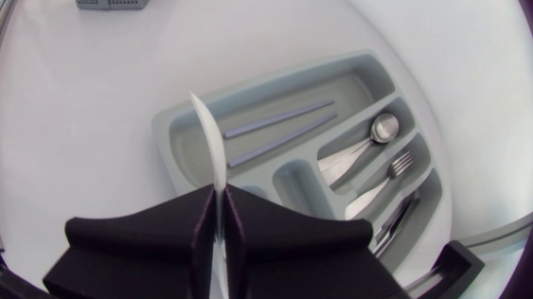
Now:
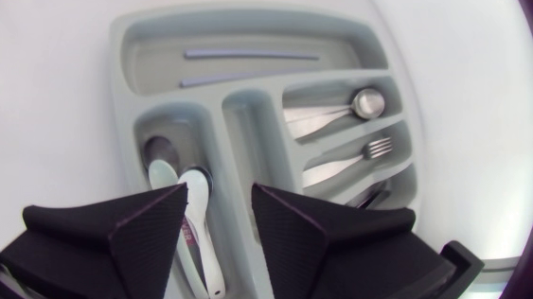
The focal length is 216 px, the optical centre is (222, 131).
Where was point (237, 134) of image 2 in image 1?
[285, 197]
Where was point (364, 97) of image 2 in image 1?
[379, 124]
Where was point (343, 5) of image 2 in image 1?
[340, 34]
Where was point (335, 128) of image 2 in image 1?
[362, 162]
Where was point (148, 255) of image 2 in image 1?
on the gripper
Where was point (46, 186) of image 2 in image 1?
hidden
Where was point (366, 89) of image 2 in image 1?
[380, 115]
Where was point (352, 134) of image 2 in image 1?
[378, 164]
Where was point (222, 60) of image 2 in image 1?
[256, 131]
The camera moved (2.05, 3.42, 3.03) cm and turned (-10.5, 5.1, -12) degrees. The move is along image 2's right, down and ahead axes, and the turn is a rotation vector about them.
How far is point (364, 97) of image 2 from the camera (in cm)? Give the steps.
In image 1: (379, 124)
Lens distortion: too large to triangulate
Depth by eye ≈ 24.3 cm
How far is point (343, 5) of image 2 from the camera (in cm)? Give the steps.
In image 1: (340, 34)
Lens distortion: too large to triangulate
Depth by eye ≈ 32.0 cm
